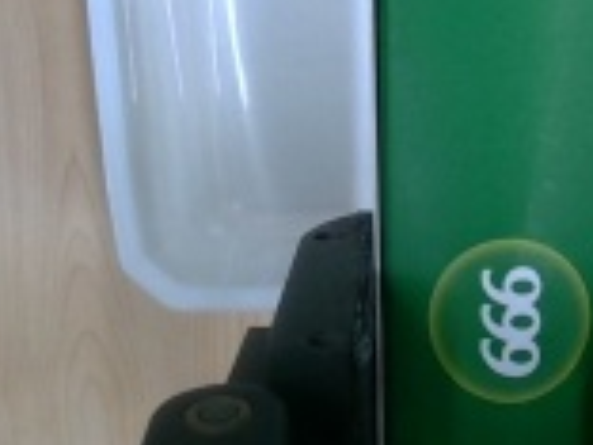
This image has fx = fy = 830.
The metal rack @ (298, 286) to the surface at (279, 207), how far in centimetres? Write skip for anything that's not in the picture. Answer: skip
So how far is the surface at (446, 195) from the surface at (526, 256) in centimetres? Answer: 1.0
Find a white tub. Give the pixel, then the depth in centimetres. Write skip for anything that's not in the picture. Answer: (188, 51), 36.0 cm
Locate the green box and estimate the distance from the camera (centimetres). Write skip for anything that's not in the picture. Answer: (515, 241), 8.2 cm
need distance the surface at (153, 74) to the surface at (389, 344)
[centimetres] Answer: 26.1
